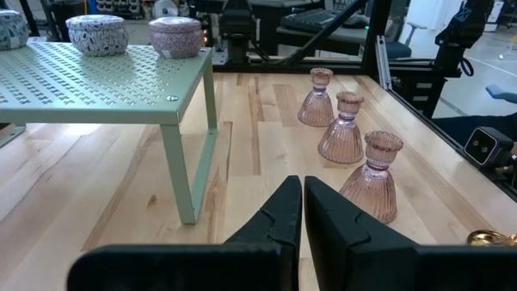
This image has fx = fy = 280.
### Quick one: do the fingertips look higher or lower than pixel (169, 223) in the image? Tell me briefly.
In the image, the fingertips appear higher than pixel (169, 223).

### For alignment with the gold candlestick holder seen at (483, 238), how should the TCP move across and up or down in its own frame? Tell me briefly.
Just 19.9 cm to the right and 13.6 cm down.

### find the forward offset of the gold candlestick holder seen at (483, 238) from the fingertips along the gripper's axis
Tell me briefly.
13.4 cm forward.

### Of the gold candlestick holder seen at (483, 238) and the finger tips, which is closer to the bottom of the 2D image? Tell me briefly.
The gold candlestick holder seen at (483, 238) is nearer the bottom of the 2D image than the finger tips.

